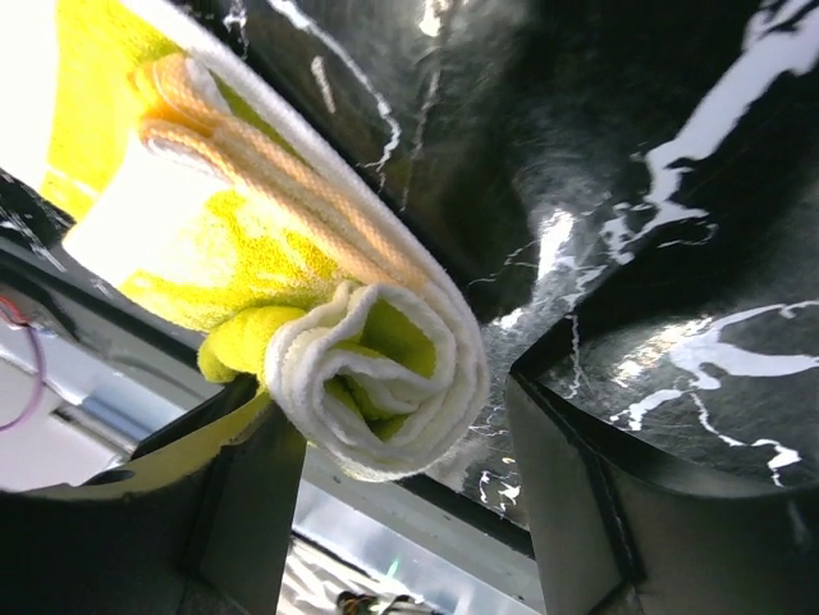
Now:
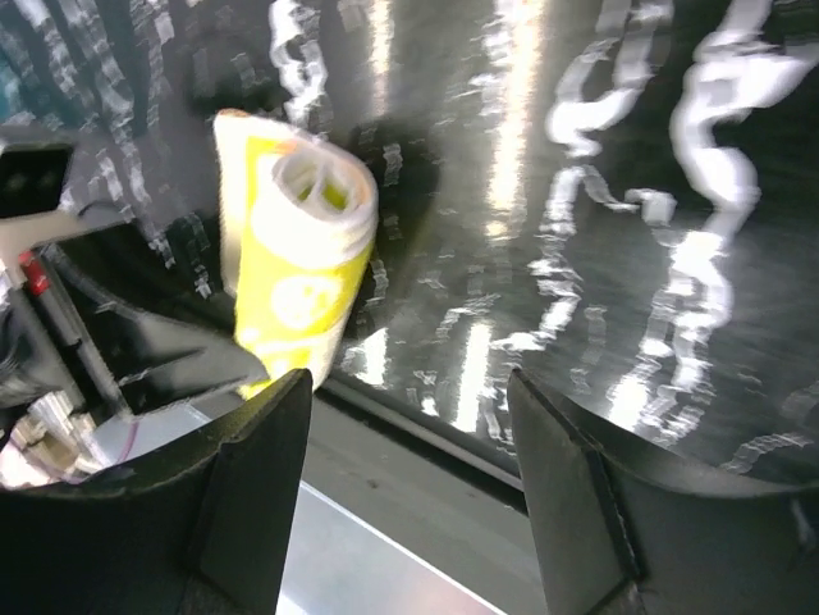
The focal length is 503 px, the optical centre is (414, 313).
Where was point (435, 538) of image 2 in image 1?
[402, 522]
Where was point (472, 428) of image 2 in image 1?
[456, 486]
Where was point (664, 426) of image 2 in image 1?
hidden
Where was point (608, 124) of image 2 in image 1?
[754, 376]
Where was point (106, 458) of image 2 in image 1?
[14, 357]
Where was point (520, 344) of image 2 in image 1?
hidden
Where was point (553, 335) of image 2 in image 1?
hidden
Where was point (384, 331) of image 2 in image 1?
hidden
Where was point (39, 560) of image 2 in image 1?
on the gripper
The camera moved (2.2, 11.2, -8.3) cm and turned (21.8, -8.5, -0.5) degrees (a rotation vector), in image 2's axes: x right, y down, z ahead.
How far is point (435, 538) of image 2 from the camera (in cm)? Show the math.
Match in image 1: (402, 522)
Lens distortion: small
Without the rotation = (402, 522) rotated by (-21.8, 8.5, 0.5) degrees = (482, 809)
Shift in y = 809 − 538 = 271 px
Pixels from centre = 809 − 313 = 496 px
Depth = (focal length × move down − pixels from centre × move ahead) / shift = (503 × 11.2 − 496 × (-8.3)) / 271 = (5633.6 − (-4116.8)) / 271 = 9750.4 / 271 = 36.0 cm
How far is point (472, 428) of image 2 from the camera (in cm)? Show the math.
Match in image 1: (456, 486)
Lens distortion: small
Without the rotation = (456, 486) rotated by (-21.8, 8.5, 0.5) degrees = (551, 758)
Shift in y = 758 − 428 = 330 px
Pixels from centre = 758 − 313 = 445 px
Depth = (focal length × move down − pixels from centre × move ahead) / shift = (503 × 11.2 − 445 × (-8.3)) / 330 = (5633.6 − (-3693.5)) / 330 = 9327.1 / 330 = 28.3 cm
